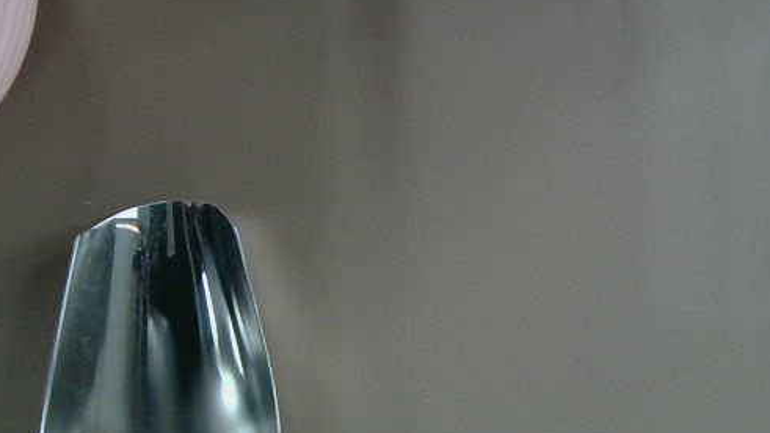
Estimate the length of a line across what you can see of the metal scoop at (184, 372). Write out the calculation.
Physical span ~ 8.9 cm
Edges: (49, 372), (270, 372)
Span in the image = 270 - 49 = 221 px
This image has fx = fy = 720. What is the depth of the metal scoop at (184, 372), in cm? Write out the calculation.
Depth = focal length * physical span / span in the image = 720 * 8.9 / 221 = 29.0 cm
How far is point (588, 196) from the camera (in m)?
0.335
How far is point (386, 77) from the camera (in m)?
0.333
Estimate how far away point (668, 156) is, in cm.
33.7
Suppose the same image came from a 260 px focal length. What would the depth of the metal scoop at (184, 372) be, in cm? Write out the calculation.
Depth = focal length * physical span / span in the image = 260 * 8.9 / 221 = 10.5 cm
